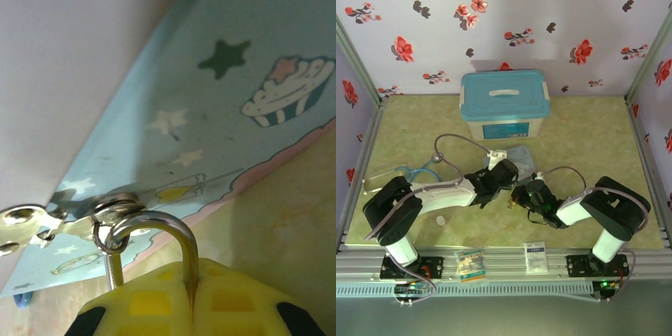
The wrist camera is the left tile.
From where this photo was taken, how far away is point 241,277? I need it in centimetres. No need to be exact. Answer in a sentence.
The distance from the camera to point 241,277 is 8 centimetres.
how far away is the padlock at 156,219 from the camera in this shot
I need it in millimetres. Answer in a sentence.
The camera sees the padlock at 156,219 at a depth of 78 millimetres.
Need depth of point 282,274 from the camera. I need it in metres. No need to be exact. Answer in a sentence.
Point 282,274 lies at roughly 0.08 metres from the camera.
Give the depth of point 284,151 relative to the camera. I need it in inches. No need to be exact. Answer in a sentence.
The depth of point 284,151 is 3 inches.
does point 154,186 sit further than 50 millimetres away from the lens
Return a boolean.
true
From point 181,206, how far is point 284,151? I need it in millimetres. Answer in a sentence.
The straight-line distance between point 181,206 and point 284,151 is 40 millimetres.
